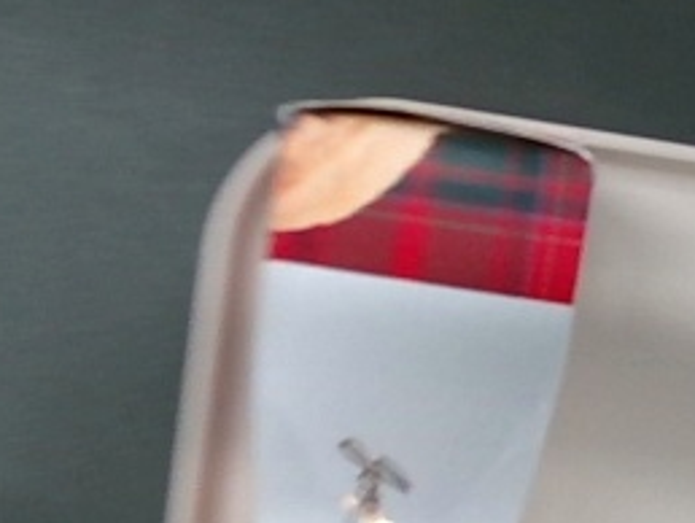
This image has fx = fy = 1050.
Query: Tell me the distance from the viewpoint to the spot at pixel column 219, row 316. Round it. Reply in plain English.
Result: 22cm, roughly.
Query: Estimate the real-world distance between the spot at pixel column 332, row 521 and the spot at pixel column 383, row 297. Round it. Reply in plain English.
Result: Best guess: 3cm.
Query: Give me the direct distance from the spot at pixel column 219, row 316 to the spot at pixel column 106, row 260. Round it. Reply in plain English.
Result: Around 3cm, point to point.
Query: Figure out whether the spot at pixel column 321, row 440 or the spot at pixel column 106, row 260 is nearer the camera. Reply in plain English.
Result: The spot at pixel column 321, row 440 is closest.
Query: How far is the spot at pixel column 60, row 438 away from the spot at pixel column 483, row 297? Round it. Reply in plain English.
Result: Around 12cm.
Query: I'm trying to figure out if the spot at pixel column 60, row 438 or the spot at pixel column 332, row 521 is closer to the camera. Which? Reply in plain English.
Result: The spot at pixel column 332, row 521 is closer.
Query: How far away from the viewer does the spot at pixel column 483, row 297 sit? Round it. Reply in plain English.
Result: It's roughly 14cm from the lens.
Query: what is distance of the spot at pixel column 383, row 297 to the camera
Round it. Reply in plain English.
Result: Its depth is about 14cm.
